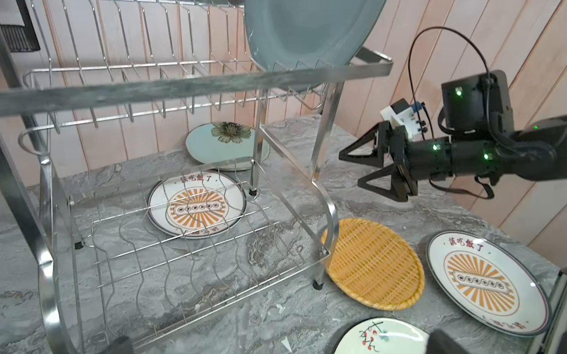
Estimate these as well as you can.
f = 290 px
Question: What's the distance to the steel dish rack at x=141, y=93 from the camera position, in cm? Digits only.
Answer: 16.3

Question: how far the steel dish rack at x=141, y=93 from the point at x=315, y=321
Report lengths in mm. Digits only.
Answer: 376

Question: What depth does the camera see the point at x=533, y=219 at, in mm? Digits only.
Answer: 666

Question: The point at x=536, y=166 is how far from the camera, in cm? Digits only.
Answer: 33.8

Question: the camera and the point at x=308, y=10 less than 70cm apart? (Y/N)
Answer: Y.

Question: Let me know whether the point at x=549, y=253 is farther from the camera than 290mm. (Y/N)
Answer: Y.

